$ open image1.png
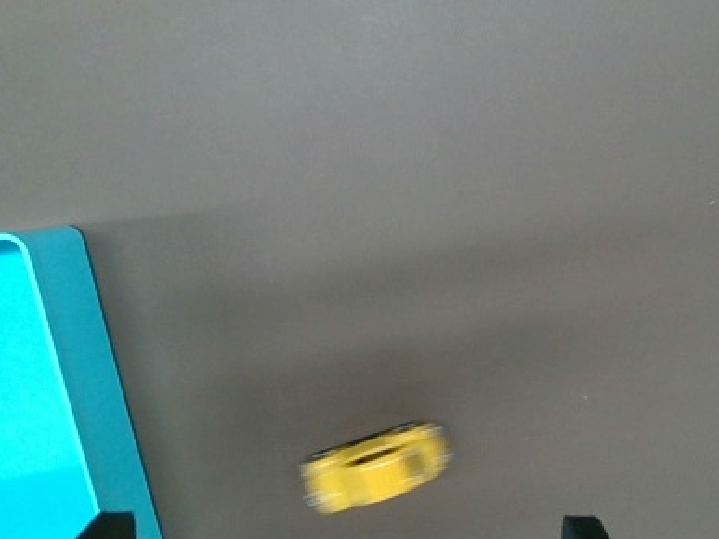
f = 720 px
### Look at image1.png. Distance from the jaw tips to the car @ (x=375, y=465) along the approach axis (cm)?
35.1 centimetres

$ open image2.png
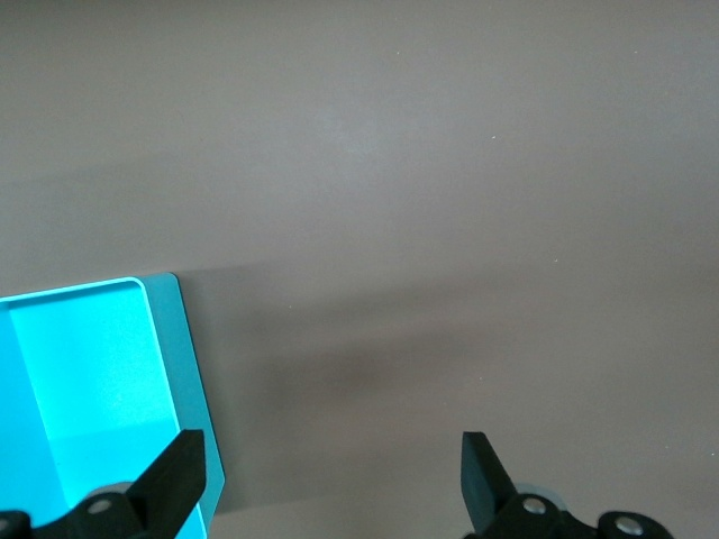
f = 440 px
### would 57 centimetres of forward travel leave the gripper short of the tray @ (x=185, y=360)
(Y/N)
N

